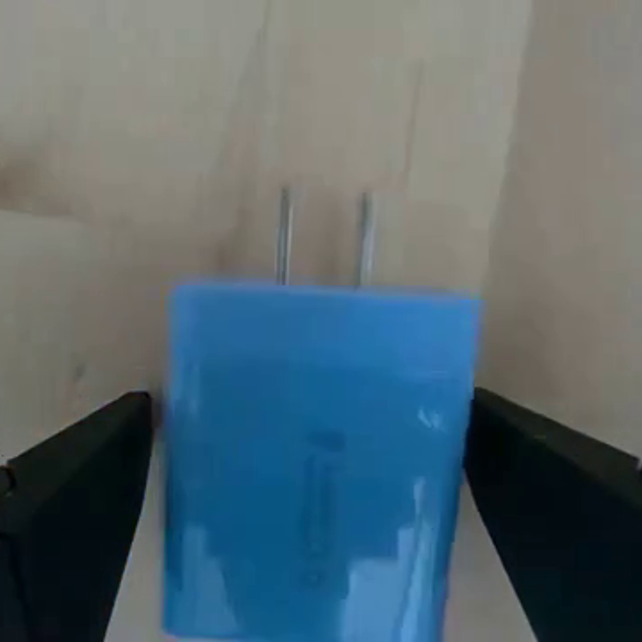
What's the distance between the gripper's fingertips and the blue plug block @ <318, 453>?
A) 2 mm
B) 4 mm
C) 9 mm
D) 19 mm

D

